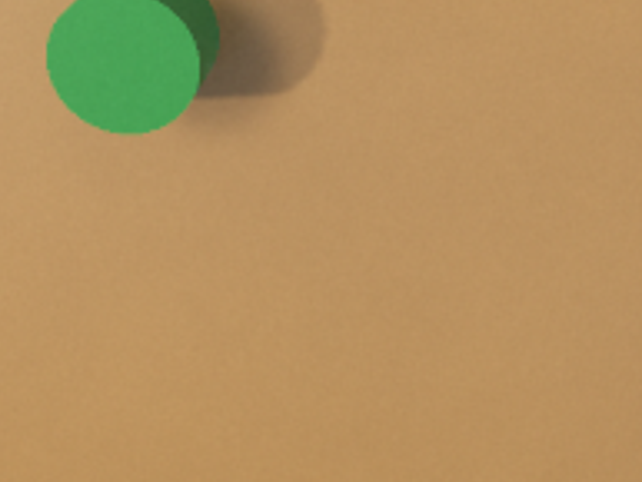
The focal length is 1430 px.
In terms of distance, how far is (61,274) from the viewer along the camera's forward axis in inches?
12.54

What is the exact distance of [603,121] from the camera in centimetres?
29.0

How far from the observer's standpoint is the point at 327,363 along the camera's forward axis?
321 mm

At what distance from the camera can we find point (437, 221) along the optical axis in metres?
0.30

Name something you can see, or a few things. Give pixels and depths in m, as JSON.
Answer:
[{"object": "cylinder", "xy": [134, 48], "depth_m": 0.274}]
